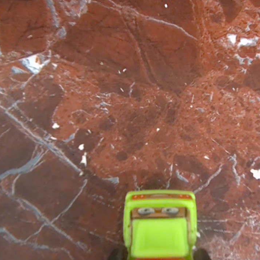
The table at (5, 97) vs the pink-and-green car at (159, 229), which is nearer the lens?
[A] the pink-and-green car
[B] the table
-> A
Between the pink-and-green car at (159, 229) and the table at (5, 97), how far is it?
[A] 6 cm
[B] 9 cm
-> B
What depth would a depth sensor at the camera report for point (190, 220)?
[A] 77 cm
[B] 19 cm
[C] 38 cm
[D] 9 cm
-> D
Checking: how far is point (14, 202) from my camera right now?
[A] 8 cm
[B] 12 cm
[C] 18 cm
-> B
Find the real distance, not the image one, between point (190, 220) and point (134, 117).
[A] 5 cm
[B] 9 cm
[C] 3 cm
[D] 16 cm
-> A
Who is nearer to the camera, point (178, 56) or point (161, 216)?
[A] point (178, 56)
[B] point (161, 216)
-> B
